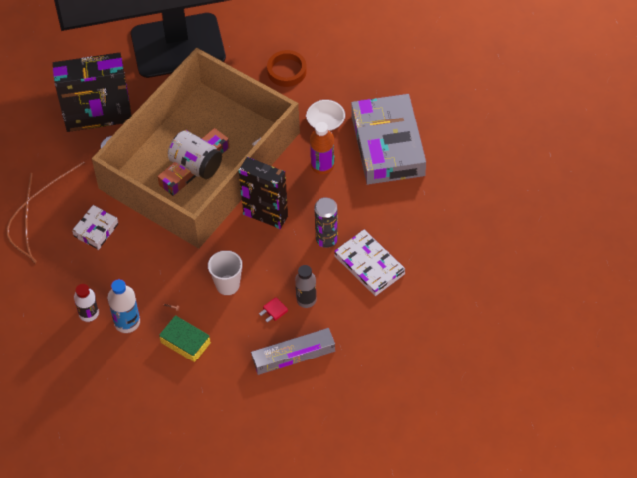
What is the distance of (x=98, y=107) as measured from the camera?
3899mm

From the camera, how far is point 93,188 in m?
3.869

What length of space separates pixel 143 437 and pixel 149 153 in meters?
0.751

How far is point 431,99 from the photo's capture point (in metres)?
3.995

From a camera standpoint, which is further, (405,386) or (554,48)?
(554,48)

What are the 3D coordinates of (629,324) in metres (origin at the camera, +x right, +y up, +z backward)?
(0.692, -0.189, -3.639)

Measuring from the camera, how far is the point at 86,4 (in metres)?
3.899

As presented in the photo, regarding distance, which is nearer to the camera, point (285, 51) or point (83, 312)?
point (83, 312)

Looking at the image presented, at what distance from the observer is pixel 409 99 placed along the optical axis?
12.878 feet

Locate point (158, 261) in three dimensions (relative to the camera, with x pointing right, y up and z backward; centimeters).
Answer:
(-36.7, -5.1, -375.4)

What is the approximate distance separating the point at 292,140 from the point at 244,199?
0.809 ft

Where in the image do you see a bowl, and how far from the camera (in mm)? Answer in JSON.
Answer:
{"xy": [325, 114], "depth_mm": 3971}

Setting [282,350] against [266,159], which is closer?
[282,350]

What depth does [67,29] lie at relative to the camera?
395.7 cm

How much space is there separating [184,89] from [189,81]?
0.023 metres

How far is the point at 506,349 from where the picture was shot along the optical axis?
3.611 metres

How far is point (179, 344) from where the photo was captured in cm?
359.5

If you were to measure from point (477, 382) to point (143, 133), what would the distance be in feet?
3.307
